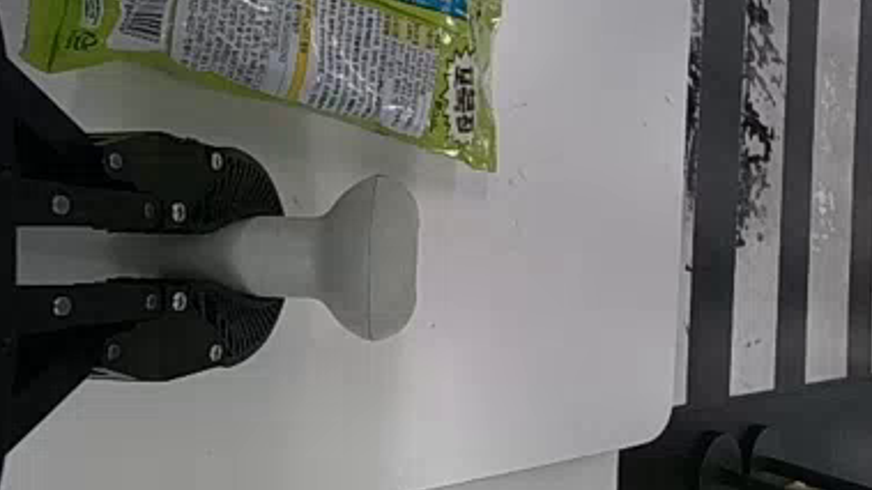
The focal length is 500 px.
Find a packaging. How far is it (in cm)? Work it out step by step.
Location: (362, 49)
Edge pixels: (24, 51), (488, 74)
Size in pixels = √((488 - 24)² + (74 - 51)²) = 465 px
Actual size ≈ 22.6 cm
Distance = focal length × actual size / size in pixels = 500 × 22.6 / 465 = 24.3 cm
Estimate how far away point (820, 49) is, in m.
2.509
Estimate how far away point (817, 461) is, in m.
2.514
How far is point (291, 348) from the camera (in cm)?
27.3
